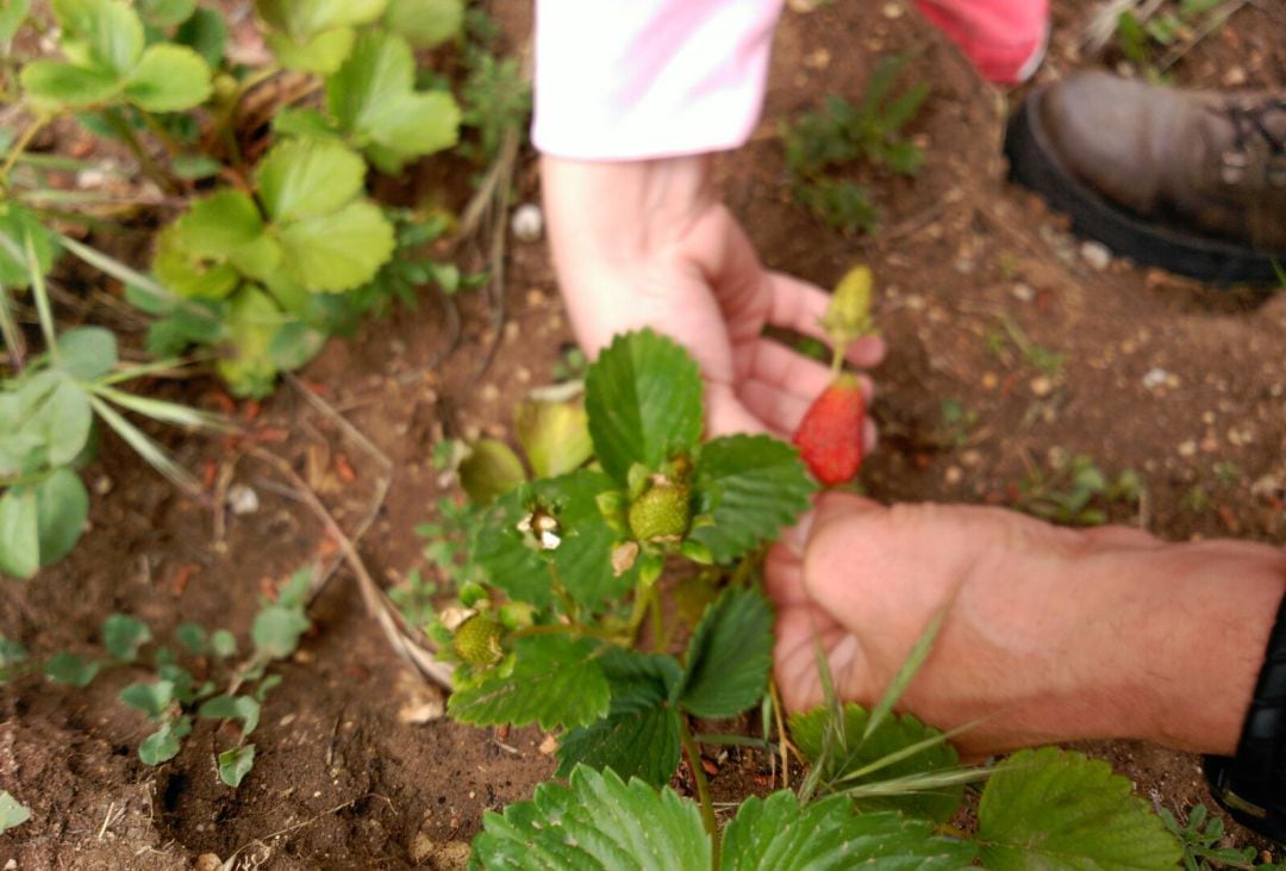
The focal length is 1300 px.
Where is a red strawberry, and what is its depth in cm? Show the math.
Pixel: (834, 431)
Opposite edges: (823, 483), (844, 374)
Apparent span = √((844 - 823)² + (483 - 374)²) = 111 px
True span ≈ 3.6 cm
Distance = focal length · true span / apparent span = 1300 · 3.6 / 111 = 42.2 cm
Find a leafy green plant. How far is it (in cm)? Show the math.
Pixel: (651, 686)
Opposite edges: (455, 454), (1171, 866)
Apparent span = √((1171 - 455)² + (866 - 454)²) = 826 px
True span ≈ 21.7 cm
Distance = focal length · true span / apparent span = 1300 · 21.7 / 826 = 34.2 cm
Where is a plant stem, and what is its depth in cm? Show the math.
Pixel: (701, 789)
Opposite edges: (681, 715), (718, 866)
Apparent span = √((718 - 681)² + (866 - 715)²) = 155 px
True span ≈ 3.9 cm
Distance = focal length · true span / apparent span = 1300 · 3.9 / 155 = 32.7 cm
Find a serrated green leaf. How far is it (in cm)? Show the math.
Pixel: (831, 839)
Opposite edges: (725, 832), (975, 850)
Apparent span = √((975 - 725)² + (850 - 832)²) = 251 px
True span ≈ 5.6 cm
Distance = focal length · true span / apparent span = 1300 · 5.6 / 251 = 29.0 cm
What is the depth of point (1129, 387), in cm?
52.9
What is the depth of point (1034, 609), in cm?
36.2
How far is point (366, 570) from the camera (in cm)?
46.1
